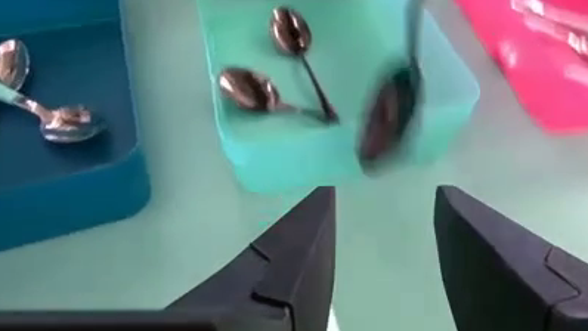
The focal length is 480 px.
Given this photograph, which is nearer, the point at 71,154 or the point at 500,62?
the point at 71,154

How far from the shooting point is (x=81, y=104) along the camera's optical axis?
16.42 inches

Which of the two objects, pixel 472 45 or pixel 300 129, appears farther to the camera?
pixel 472 45

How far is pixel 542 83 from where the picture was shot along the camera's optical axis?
37.2 cm

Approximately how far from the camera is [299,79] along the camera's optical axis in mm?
432

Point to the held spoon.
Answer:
[393, 111]

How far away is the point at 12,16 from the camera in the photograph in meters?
0.46

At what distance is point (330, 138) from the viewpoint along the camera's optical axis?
318 mm

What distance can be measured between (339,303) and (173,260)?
0.366ft

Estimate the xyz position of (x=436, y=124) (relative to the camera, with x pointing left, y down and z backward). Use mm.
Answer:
(-102, -29, -335)

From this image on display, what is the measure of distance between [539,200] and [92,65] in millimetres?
395

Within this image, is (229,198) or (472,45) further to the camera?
(472,45)

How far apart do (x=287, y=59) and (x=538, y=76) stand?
0.728ft

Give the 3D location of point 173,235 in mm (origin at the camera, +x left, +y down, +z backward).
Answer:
(80, 47, -342)

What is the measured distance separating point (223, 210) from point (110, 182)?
8.0cm

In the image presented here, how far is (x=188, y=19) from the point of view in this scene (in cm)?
49.0

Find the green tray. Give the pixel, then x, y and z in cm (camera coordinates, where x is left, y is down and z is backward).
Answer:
[322,58], at (-2.8, -10.1, -44.9)

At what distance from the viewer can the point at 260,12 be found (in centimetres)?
49.3

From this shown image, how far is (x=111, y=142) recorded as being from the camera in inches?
15.37
